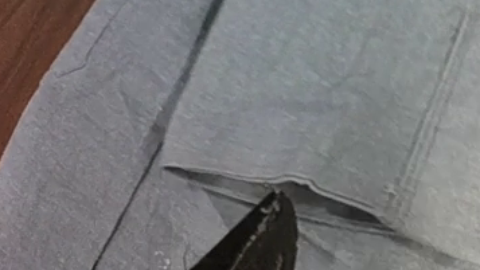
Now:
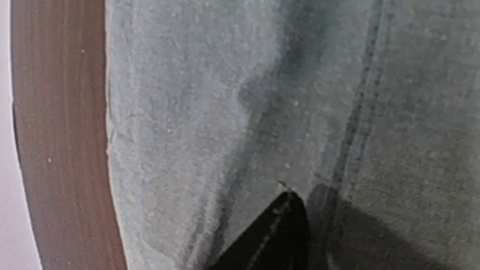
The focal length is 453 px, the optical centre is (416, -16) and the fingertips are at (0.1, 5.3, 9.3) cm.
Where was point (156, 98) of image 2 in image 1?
[238, 60]
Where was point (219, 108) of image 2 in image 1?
[303, 89]
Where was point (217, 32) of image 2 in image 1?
[320, 41]
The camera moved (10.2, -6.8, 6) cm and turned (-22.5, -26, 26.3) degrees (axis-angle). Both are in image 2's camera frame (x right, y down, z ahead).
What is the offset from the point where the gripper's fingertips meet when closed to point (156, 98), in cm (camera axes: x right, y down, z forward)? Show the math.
In image 1: (238, 60)
Lens distortion: too large to triangulate
Estimated depth ≈ 13.6 cm
Right of the camera ≈ -9.0 cm
Down from the camera ≈ 4.0 cm
From the fingertips = (right, down, depth) − fingertips = (-9.0, 4.0, 13.6) − (0.1, 5.3, 9.3) = (-9.1, -1.3, 4.3) cm
Between the fingers? no
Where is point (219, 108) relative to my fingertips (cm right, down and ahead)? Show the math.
In image 1: (303, 89)
Lens distortion: large, but it mostly cancels out here
With the camera's turn undone = (303, 89) rotated by (22.5, 26, -26.3) degrees = (524, -97)
Shift in x = 524 − 219 = 305 px
Pixels from centre = 524 − 416 = 108 px
Depth = (focal length × move right − pixels from centre × move ahead) ÷ shift = (453 × 10.2 − 108 × 6) ÷ 305 = (4620.6 − 648) ÷ 305 = 3972.6 ÷ 305 = 13.0 cm
Right of the camera ≈ -6.2 cm
Down from the camera ≈ 3.9 cm
From the fingertips = (right, down, depth) − fingertips = (-6.2, 3.9, 13.0) − (0.1, 5.3, 9.3) = (-6.3, -1.4, 3.7) cm
Between the fingers? no
